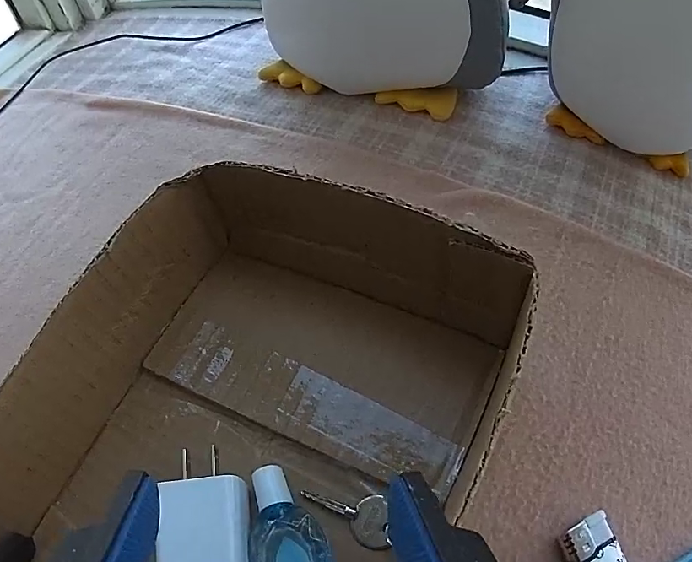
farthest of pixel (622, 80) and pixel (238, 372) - pixel (622, 80)
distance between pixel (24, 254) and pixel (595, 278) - 13.7 inches
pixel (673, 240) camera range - 10.4 inches
